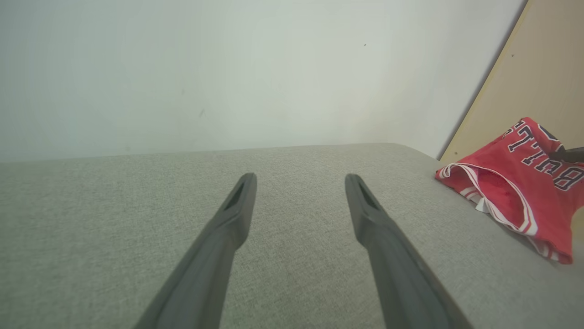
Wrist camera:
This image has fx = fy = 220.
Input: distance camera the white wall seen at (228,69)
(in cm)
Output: 41.8
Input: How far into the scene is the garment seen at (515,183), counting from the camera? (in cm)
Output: 30.2
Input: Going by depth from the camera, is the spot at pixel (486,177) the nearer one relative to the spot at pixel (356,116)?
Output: yes
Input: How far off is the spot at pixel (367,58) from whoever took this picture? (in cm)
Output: 60.0
